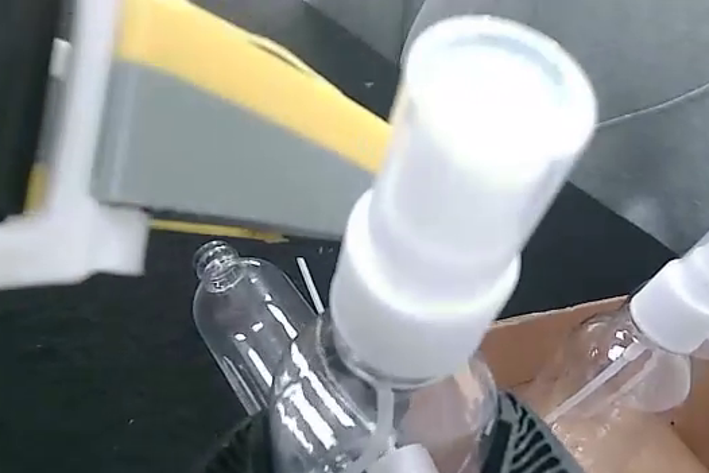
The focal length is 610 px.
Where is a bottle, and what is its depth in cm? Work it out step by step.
Location: (251, 311)
Opposite edges: (206, 343), (295, 290)
Size in pixels = √((295 − 206)² + (343 − 290)²) = 104 px
Real size ≈ 3.9 cm
Depth = focal length × real size / size in pixels = 610 × 3.9 / 104 = 22.9 cm
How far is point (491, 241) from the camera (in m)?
0.064
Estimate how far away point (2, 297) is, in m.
0.237
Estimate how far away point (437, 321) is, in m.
0.073
